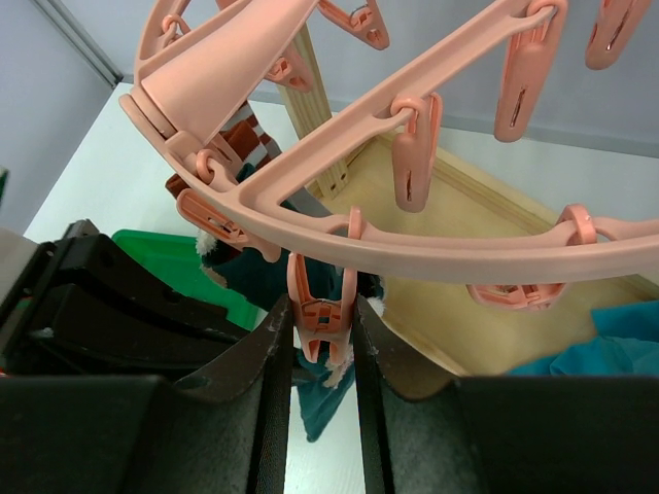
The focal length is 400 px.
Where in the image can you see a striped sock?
[252, 139]

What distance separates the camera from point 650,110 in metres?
0.515

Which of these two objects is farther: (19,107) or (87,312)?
(19,107)

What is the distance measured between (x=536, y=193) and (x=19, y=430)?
618 mm

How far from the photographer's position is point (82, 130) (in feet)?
2.717

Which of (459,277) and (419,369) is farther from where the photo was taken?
(459,277)

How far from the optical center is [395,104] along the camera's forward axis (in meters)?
0.128

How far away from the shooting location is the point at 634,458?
0.030 meters

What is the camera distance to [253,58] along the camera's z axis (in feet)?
0.479

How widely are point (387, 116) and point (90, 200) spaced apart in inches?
28.67

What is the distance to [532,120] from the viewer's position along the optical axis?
59.4 centimetres

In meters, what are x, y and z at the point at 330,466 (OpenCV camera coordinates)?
(0.003, 0.259, 0.474)

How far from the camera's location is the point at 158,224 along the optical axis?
0.661m

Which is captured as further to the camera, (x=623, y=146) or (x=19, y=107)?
(x=19, y=107)

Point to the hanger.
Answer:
(463,251)

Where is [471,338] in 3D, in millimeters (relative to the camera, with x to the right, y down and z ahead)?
(177, 111, 495)

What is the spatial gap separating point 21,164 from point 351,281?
853 millimetres

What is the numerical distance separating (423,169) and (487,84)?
1.630ft

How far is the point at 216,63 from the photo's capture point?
14.2cm
